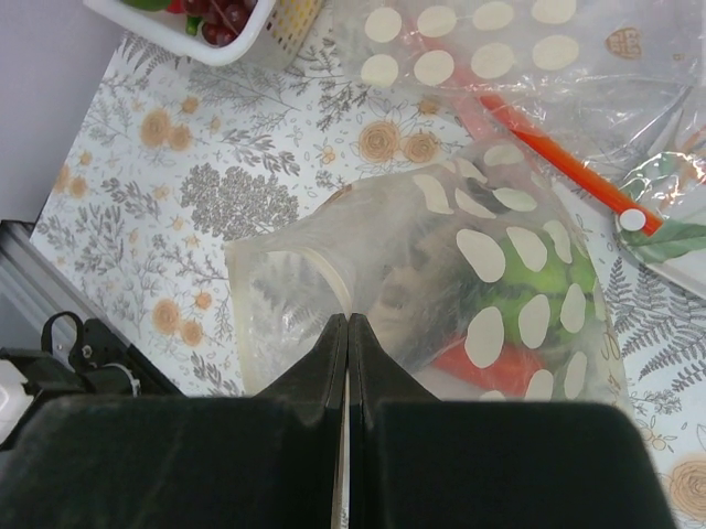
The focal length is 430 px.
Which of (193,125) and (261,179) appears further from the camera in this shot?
(193,125)

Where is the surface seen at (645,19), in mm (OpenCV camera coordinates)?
(198, -170, 290)

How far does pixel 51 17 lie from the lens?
498 millimetres

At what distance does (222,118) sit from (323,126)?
0.12 metres

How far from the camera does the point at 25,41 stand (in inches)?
19.44

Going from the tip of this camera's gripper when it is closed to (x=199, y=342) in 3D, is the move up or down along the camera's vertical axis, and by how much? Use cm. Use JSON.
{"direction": "down", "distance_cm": 6.0}

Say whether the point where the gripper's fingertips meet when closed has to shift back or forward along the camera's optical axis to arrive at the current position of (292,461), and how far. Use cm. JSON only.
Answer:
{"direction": "back", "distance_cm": 11.0}

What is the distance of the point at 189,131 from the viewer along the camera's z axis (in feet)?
1.59

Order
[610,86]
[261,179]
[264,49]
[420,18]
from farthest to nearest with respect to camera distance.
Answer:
[261,179] > [264,49] > [420,18] > [610,86]

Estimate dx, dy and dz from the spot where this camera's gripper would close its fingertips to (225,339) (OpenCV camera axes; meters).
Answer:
(-0.133, 0.055, 0.307)

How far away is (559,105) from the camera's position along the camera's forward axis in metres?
0.33

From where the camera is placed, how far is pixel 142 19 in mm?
378

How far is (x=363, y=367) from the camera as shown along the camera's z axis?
0.316 ft

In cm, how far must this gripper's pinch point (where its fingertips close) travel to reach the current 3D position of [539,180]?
24.7

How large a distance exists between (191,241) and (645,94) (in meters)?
0.44

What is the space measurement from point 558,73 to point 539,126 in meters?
0.04

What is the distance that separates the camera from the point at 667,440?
1.017 feet

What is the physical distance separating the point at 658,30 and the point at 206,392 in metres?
0.50

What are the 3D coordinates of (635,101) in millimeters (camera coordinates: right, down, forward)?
(207, -123, 314)

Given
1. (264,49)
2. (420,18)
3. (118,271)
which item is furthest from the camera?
(118,271)

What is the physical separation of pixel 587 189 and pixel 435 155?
0.13 meters

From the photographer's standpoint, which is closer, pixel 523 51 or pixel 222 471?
pixel 222 471

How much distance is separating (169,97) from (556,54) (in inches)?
16.12

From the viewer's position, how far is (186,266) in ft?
1.57

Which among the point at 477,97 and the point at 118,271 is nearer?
the point at 477,97

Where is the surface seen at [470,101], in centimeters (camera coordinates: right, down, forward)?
(9.8, -14.0, 36.0)

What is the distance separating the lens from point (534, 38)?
31.4cm
